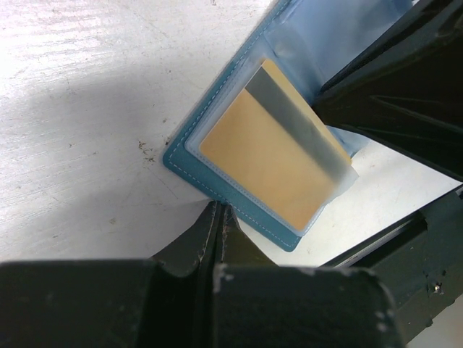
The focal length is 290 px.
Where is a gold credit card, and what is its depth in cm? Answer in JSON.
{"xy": [269, 141], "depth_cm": 14.8}
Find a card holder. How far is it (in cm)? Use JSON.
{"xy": [309, 38], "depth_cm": 14.5}
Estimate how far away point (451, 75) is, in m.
0.10
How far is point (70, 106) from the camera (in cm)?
11.0
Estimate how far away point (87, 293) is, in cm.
3.1
